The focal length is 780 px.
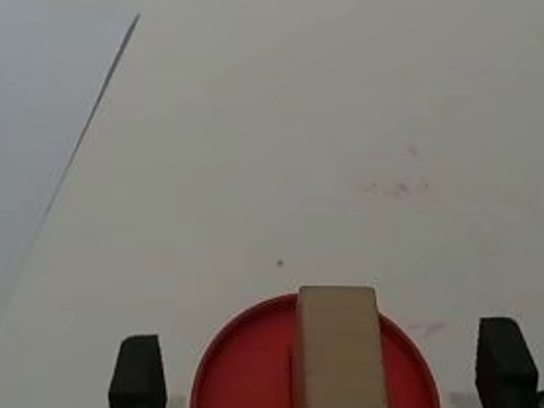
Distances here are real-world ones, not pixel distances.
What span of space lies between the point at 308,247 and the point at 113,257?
0.195 feet

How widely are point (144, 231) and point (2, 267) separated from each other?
42mm

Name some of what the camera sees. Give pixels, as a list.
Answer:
- stamp (340, 395)

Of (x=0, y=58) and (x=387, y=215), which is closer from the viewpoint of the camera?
(x=387, y=215)

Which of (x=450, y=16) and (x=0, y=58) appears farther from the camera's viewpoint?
(x=450, y=16)

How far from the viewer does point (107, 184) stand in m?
0.251

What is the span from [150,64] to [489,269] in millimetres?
139

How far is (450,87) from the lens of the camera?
0.947ft

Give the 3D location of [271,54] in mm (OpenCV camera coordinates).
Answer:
(0, -57, 290)

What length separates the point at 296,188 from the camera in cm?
25.7

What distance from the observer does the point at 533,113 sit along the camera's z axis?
0.285 m

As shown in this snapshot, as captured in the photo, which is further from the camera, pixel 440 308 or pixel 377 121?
pixel 377 121

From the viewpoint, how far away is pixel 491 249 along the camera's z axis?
25.0 cm

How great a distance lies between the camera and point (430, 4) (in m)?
0.314

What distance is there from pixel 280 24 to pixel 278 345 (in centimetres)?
13.8

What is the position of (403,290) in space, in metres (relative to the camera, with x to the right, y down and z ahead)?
(0.040, 0.026, 0.238)

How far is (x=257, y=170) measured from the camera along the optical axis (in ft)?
0.850

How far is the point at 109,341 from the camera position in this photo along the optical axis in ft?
0.722
